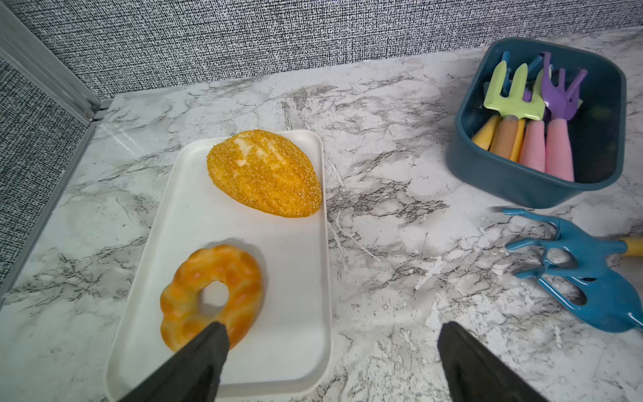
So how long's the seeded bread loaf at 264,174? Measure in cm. 15.5
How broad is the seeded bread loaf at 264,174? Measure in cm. 8.9
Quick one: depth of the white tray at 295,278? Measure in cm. 25.0
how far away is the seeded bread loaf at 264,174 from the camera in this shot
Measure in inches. 10.1
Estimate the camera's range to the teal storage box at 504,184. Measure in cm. 25.7
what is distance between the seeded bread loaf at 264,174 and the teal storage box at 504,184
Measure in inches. 10.8
